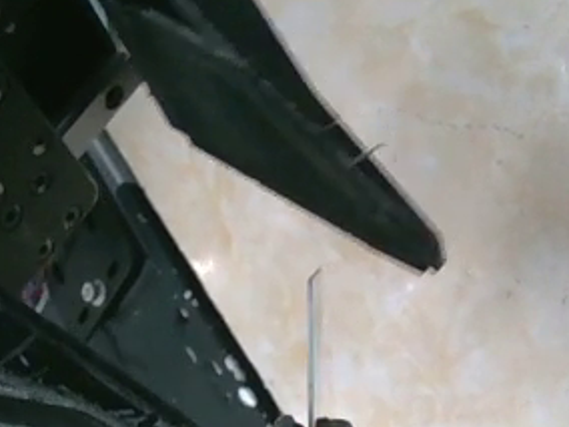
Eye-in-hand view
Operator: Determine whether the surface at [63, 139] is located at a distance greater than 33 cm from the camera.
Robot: Nope.
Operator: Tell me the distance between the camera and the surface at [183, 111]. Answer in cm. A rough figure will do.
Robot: Approx. 19 cm.
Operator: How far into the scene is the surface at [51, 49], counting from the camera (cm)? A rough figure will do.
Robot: Approx. 20 cm.
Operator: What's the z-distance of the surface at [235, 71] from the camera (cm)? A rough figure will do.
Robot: Approx. 16 cm.
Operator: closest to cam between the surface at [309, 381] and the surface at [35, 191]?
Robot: The surface at [35, 191].
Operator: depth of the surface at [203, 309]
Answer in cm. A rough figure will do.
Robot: Approx. 43 cm.
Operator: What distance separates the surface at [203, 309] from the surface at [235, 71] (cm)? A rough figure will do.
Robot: Approx. 28 cm.
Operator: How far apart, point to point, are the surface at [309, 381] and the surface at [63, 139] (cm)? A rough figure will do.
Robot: Approx. 21 cm.
